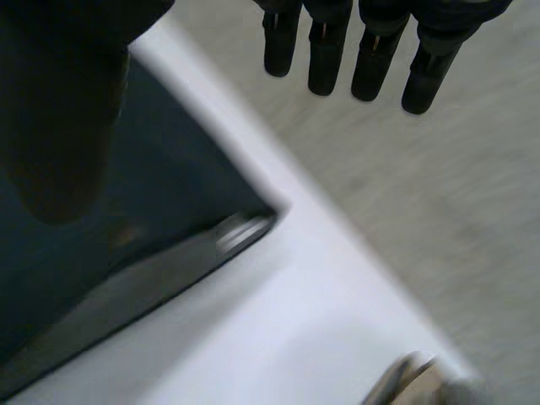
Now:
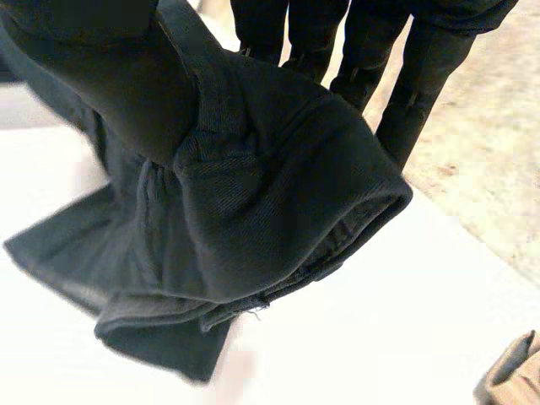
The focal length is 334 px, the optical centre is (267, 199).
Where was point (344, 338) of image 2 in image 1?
[209, 366]
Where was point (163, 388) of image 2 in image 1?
out of view
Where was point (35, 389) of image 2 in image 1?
out of view
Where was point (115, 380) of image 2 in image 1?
out of view
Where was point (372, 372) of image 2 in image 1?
out of view
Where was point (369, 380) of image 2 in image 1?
out of view
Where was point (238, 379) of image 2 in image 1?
out of view
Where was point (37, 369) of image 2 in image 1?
out of view
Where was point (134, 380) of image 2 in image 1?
out of view
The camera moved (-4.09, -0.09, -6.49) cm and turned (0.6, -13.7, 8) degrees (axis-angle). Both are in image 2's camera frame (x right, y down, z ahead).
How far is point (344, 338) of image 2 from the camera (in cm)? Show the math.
Match in image 1: (209, 366)
Lens distortion: small
Without the rotation = (209, 366) rotated by (-0.6, 13.7, -8) degrees = (313, 371)
Parallax in y = 371 - 338 = 33 px
Pixels from centre = 371 - 199 = 172 px
Depth = (focal length × move down - pixels from centre × move ahead) / parallax = (334 × (-0.09) - 172 × (-6.49)) / 33 = (-30.06 - (-1116.28)) / 33 = 1086.22 / 33 = 32.9 cm
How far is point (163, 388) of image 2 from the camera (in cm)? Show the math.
Match in image 1: out of view, so can't triangulate
Depth by eye ≈ 24.4 cm
